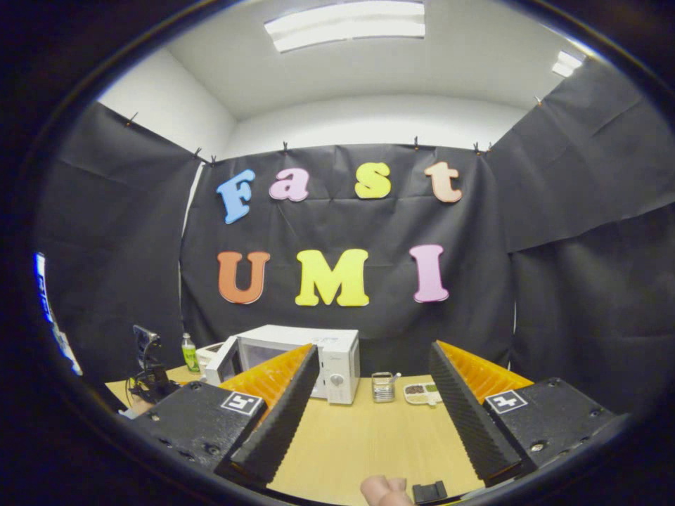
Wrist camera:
How far away does the microwave @ (341,364) sit from the point where this was shot, in meters? Tell me briefly. 0.58 meters or so.
Taking 0.6 meters as the threshold, is the point at (369,112) beyond it from the camera? yes
What's nearer the camera in this picture, the point at (212,161) or the point at (339,254)? Tell me briefly. I'd say the point at (339,254).
Which is nearer in depth, the point at (387,134) or the point at (489,211)? Tell me briefly. It looks like the point at (489,211) is nearer.
Say the depth of the point at (208,194). In meters, please. Tell me briefly. Depth: 1.26 meters.
What is the distance between the camera and the point at (226,252), in meters? Tell me briefly. It's 1.15 meters away.
